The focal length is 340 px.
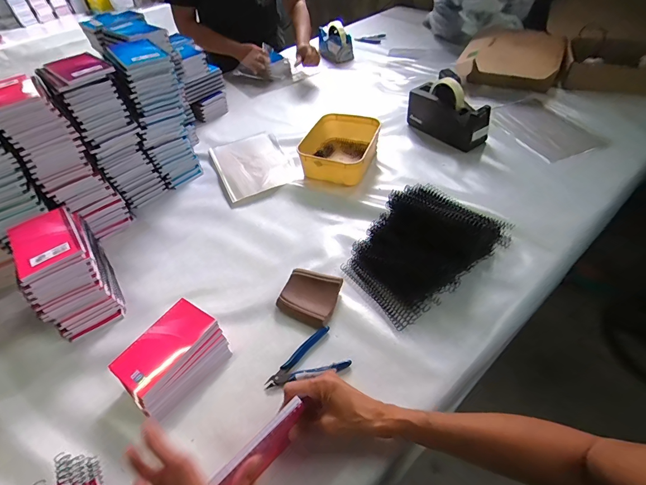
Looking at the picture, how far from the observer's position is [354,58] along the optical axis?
4.432 feet

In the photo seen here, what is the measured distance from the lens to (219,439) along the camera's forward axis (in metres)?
0.438

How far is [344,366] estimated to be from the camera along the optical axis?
1.581 ft

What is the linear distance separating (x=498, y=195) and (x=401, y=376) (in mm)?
478

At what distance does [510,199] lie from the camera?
73.6 centimetres

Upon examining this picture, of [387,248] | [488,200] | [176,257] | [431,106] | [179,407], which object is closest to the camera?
[179,407]

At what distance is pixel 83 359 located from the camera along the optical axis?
1.747 ft

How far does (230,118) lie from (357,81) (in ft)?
1.594

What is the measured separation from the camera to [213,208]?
2.490ft

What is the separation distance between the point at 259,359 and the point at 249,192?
40.5cm

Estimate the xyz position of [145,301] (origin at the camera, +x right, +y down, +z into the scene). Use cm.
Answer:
(-31.4, 10.4, 60.0)

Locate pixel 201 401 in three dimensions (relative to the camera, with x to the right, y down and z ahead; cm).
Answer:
(-16.6, 21.7, 46.4)

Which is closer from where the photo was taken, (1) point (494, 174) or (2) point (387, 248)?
(2) point (387, 248)

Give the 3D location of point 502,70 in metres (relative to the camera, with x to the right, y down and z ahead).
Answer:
(0.623, -0.599, 1.181)

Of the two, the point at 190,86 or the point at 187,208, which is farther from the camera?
the point at 190,86

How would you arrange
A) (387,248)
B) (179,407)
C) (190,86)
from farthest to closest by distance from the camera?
(190,86), (387,248), (179,407)

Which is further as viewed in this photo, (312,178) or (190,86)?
(190,86)

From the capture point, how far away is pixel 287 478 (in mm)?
407

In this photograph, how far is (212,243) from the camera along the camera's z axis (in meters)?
0.684

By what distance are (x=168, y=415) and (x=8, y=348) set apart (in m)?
0.329

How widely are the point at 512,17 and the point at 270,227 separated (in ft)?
3.759

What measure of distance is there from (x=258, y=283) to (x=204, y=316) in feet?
0.406

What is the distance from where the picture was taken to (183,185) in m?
0.845
